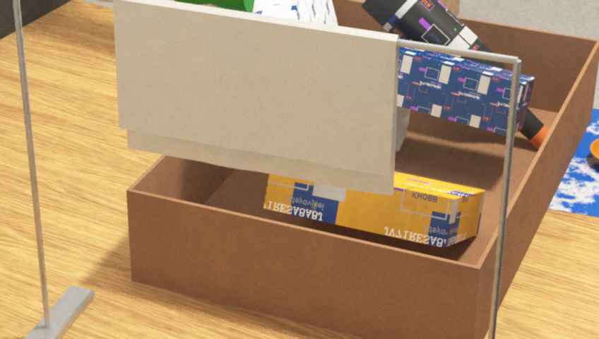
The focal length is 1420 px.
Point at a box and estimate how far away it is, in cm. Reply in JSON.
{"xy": [386, 215], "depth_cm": 155.3}
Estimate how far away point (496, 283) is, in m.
1.29
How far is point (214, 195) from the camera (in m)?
1.77
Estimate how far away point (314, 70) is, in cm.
124.8
